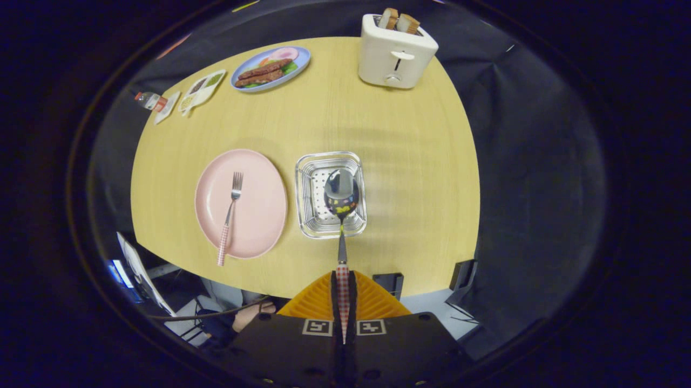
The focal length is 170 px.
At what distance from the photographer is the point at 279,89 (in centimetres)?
28.7

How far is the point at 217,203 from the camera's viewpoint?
273 mm

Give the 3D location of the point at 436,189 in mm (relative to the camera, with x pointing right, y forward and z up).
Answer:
(158, 293, 19)

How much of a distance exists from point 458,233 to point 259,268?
0.400m

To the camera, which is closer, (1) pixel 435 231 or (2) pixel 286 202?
(2) pixel 286 202

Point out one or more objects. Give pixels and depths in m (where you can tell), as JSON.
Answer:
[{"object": "fork", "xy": [230, 213], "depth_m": 0.272}, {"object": "round wooden table", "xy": [410, 178], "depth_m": 0.292}, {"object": "small sauce tray", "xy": [201, 90]}, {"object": "bottle", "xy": [151, 101]}, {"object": "pink plate", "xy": [262, 215], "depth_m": 0.279}, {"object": "wire cutlery holder", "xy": [303, 183]}]

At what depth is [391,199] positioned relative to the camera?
290 mm

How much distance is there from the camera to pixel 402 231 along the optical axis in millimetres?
290

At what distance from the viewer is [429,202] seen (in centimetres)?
29.2

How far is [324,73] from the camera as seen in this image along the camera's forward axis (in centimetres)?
29.0

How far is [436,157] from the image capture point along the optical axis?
29.4cm

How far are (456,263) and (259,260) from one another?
1.298 ft

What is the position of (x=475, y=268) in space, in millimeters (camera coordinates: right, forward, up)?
(276, 277, -178)

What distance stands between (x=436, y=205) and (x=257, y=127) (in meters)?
0.386

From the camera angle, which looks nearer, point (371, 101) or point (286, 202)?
point (286, 202)

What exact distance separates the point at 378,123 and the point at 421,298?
1.335m

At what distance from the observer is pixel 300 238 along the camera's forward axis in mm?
286
